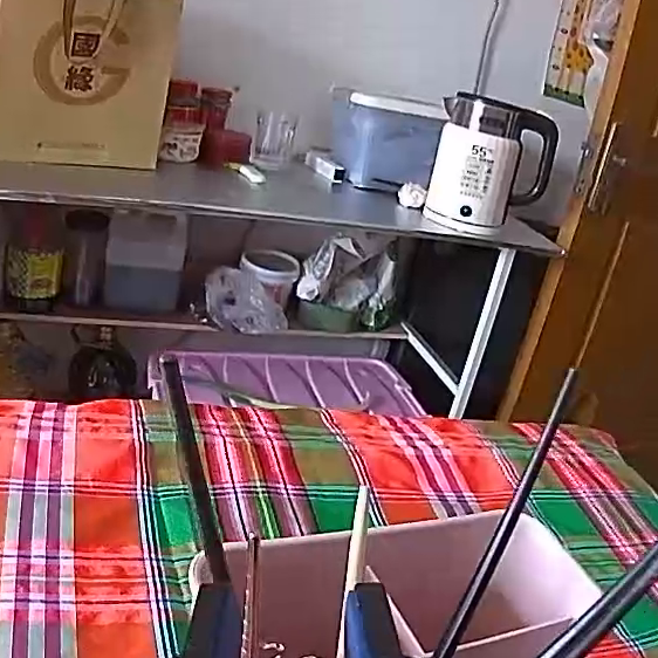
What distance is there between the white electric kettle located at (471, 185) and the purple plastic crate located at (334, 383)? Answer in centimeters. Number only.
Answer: 49.6
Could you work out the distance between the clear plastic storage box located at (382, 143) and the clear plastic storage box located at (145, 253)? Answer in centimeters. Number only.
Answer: 51.2
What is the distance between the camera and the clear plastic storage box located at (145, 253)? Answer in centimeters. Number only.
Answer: 138.2
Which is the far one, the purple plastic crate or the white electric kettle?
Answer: purple plastic crate
